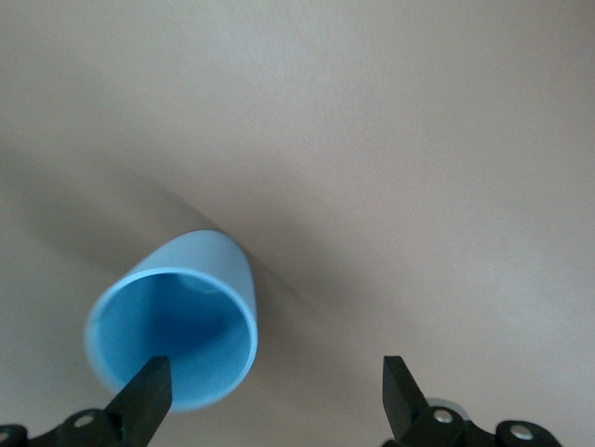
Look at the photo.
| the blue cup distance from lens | 25.2 cm |
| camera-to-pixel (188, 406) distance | 20.2 cm |
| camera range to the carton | no carton visible |
